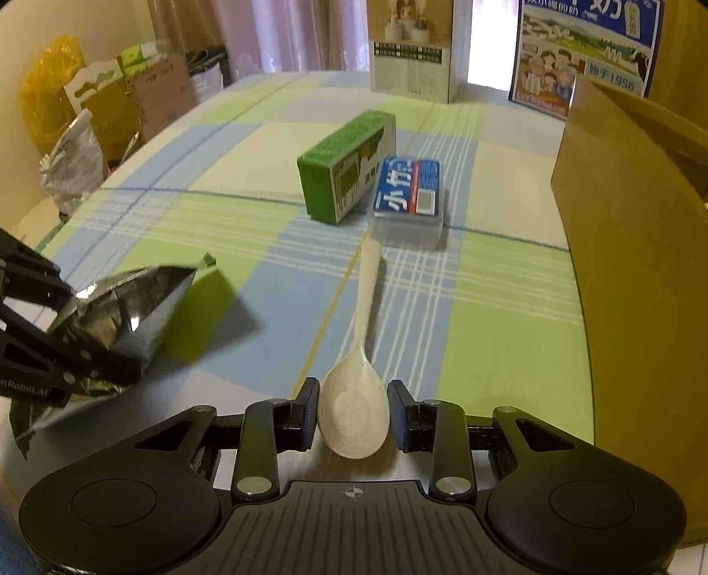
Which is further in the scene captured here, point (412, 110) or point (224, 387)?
point (412, 110)

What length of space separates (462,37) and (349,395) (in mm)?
536

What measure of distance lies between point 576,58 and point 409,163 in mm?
388

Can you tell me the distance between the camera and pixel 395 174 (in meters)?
0.266

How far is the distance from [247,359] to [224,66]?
1.650 metres

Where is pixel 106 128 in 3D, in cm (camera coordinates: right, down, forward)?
(-88.2, -58.5, 87.9)

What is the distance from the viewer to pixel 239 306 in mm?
228

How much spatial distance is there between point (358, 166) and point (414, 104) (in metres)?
0.269

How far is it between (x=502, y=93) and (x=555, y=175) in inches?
12.78

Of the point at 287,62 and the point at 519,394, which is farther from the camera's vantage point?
the point at 287,62

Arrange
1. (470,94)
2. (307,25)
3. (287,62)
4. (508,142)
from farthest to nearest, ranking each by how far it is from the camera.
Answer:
1. (287,62)
2. (307,25)
3. (470,94)
4. (508,142)

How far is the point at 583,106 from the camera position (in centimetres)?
20.5

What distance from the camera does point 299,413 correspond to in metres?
0.102

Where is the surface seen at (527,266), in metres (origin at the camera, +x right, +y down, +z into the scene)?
(0.134, -0.018, 0.238)

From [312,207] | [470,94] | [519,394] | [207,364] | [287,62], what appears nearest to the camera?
[519,394]

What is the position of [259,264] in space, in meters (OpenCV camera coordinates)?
(-0.073, -0.018, 0.255)

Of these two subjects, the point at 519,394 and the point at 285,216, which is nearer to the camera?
the point at 519,394

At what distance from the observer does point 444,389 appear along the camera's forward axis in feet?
0.592

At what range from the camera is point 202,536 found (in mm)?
39

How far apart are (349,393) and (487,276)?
144 millimetres

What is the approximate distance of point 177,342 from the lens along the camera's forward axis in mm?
210

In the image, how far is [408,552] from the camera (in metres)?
0.039

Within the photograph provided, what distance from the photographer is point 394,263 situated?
0.247 m
